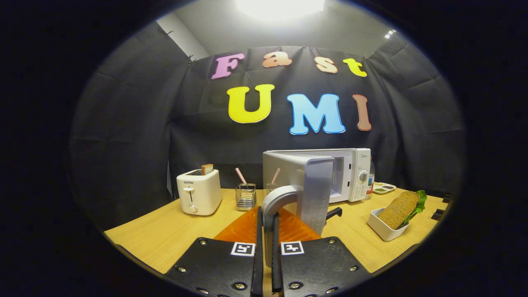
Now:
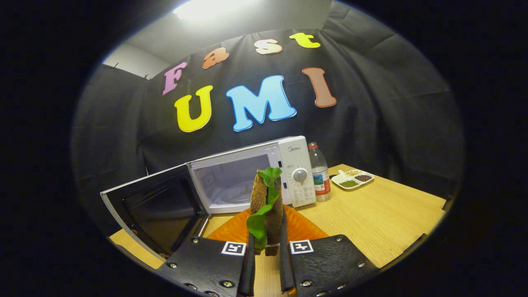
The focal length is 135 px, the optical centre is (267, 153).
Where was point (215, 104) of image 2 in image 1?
[274, 104]
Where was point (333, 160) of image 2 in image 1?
hidden
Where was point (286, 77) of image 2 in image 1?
[340, 98]
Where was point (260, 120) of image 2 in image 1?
[316, 130]
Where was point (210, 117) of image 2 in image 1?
[268, 115]
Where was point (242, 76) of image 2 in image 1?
[301, 85]
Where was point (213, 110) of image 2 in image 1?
[272, 109]
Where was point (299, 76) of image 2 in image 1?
[349, 99]
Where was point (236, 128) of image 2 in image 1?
[292, 131]
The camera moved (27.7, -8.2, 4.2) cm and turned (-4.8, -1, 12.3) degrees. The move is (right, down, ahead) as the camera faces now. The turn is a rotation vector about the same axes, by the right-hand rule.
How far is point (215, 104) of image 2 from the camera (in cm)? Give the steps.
Match in image 1: (274, 104)
Lens distortion: too large to triangulate
Depth by eye ≈ 68.6 cm
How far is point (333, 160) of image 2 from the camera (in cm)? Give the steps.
Match in image 1: hidden, so can't triangulate
Depth by eye ≈ 68.5 cm
